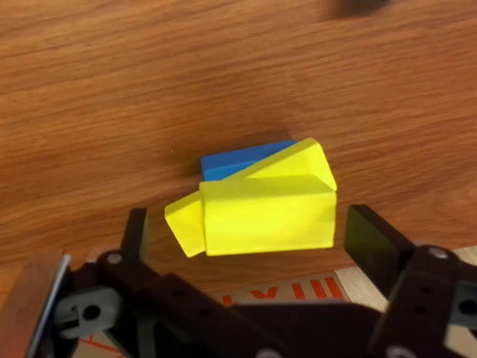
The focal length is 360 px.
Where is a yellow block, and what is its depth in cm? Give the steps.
Pixel: (269, 214)
Opposite edges: (204, 219), (335, 210)
Span in pixels = √((335 − 204)² + (219 − 210)²) = 131 px
True span ≈ 5.9 cm
Depth = focal length × true span ÷ span in pixels = 360 × 5.9 ÷ 131 = 16.2 cm
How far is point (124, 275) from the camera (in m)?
0.105
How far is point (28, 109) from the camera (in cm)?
22.3
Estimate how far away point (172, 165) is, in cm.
23.7
